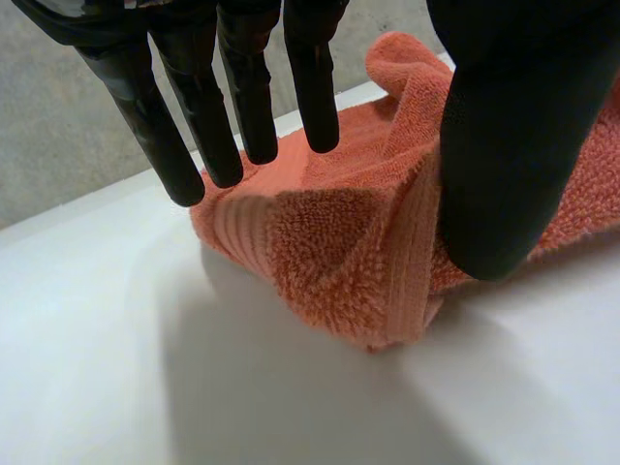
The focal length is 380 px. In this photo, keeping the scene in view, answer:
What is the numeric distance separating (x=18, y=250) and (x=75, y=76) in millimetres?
278

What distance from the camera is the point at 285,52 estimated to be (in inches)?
24.43

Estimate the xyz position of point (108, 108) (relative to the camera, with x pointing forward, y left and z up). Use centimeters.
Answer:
(55.7, 29.8, 18.7)

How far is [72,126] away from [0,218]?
0.562 ft

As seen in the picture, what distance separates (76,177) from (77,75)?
14.7cm

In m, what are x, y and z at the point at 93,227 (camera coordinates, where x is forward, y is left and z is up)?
(0.374, 0.215, 0.009)

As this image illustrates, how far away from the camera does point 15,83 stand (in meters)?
0.508

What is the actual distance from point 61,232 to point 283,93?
403 mm

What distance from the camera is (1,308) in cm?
25.5

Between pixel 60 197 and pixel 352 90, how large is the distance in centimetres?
49.8

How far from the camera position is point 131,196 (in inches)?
17.78

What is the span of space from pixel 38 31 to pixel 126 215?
332mm

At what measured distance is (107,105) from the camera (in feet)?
1.818

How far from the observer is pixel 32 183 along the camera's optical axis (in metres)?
0.551

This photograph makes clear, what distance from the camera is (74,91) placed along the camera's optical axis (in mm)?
534

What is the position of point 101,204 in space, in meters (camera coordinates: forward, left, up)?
(0.463, 0.257, 0.038)

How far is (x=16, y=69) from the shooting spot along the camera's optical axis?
0.503 metres

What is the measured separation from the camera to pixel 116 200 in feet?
1.518
